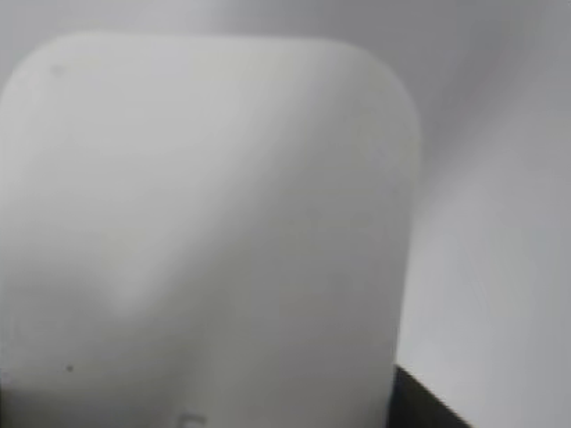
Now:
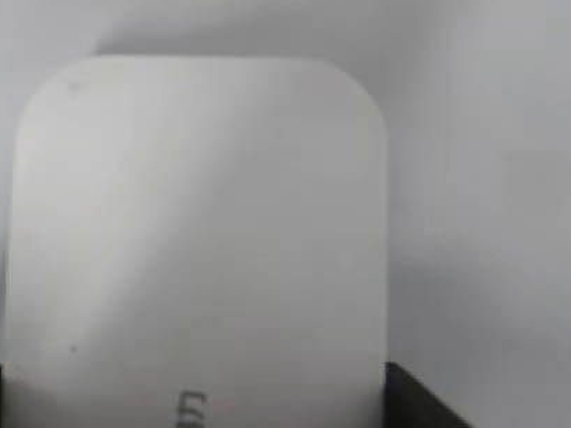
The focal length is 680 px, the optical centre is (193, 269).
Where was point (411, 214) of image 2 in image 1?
out of view
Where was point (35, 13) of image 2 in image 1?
out of view
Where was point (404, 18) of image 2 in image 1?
out of view
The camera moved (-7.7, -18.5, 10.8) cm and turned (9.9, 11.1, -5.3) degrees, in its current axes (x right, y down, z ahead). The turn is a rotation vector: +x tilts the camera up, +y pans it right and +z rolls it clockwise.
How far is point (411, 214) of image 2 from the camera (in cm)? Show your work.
In image 1: out of view, so can't triangulate
Depth ≈ 14.2 cm
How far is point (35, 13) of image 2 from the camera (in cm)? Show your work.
In image 1: out of view, so can't triangulate
Depth ≈ 13.8 cm
